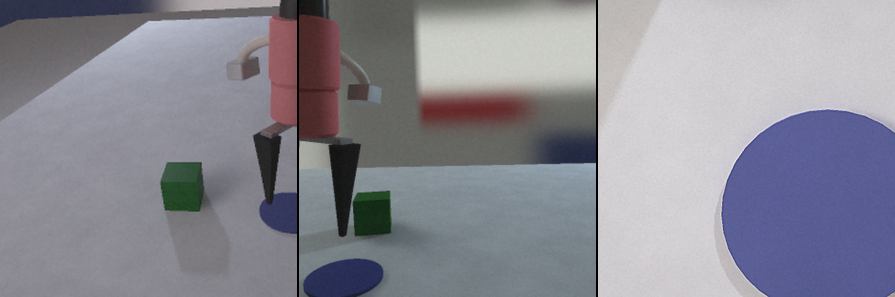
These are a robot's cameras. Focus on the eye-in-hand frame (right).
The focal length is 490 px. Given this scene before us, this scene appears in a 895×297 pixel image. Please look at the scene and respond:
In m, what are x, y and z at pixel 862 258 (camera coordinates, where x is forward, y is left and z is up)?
(0.209, -0.050, -0.047)

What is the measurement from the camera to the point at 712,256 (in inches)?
8.62

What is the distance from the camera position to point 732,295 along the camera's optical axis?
221mm

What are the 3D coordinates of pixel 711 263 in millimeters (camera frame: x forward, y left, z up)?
(219, 16, -52)

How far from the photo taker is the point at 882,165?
201mm

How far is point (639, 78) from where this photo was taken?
0.207 metres

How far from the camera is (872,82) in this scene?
0.654ft

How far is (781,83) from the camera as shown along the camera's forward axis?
203 mm

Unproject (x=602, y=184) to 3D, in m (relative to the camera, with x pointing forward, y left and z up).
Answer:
(0.217, 0.063, -0.016)

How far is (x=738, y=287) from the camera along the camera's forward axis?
0.220m

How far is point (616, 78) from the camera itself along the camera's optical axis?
0.208m

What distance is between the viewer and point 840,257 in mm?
210
